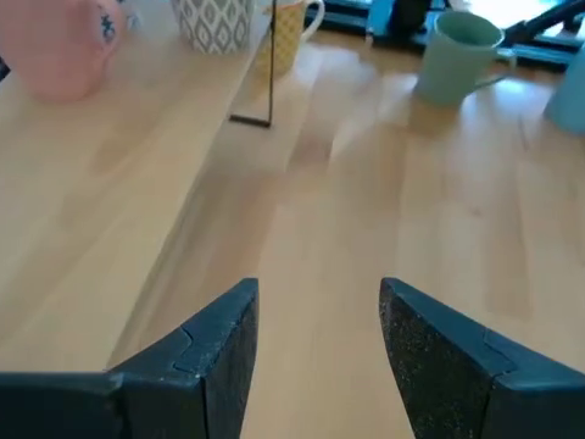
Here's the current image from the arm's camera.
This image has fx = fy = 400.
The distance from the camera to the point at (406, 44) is 24.9in.
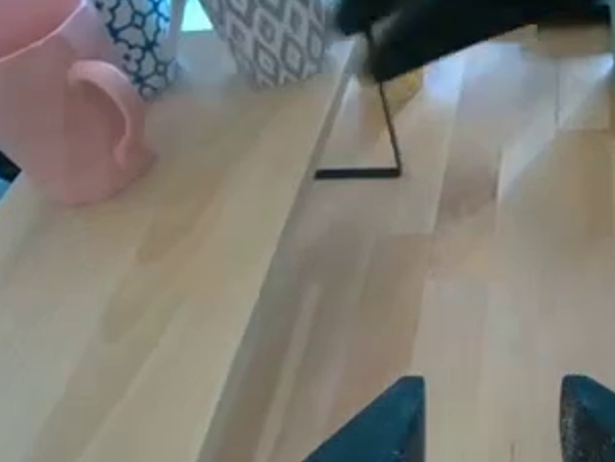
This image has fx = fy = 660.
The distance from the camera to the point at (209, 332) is 12.7in.
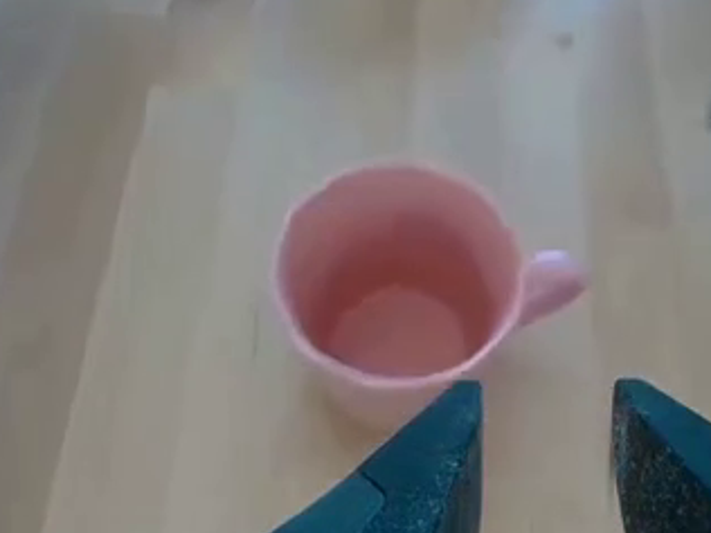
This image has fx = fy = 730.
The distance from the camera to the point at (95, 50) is 16.9in.
